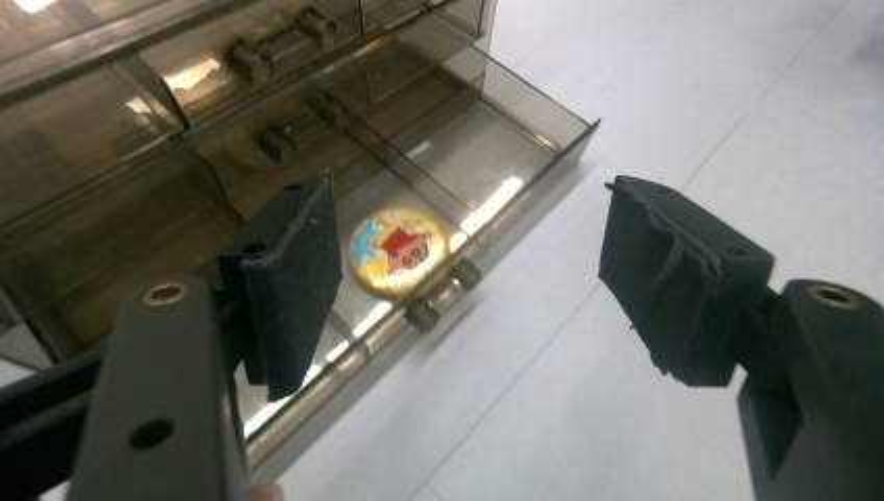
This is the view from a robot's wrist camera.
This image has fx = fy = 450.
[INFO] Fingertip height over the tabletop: 86 millimeters
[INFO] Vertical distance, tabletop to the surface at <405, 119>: 18 millimeters
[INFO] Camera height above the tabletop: 175 millimeters
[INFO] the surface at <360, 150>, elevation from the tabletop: 17 millimeters
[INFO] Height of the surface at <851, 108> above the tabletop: 0 millimeters
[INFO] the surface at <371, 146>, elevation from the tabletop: 16 millimeters
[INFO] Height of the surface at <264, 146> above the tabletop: 51 millimeters
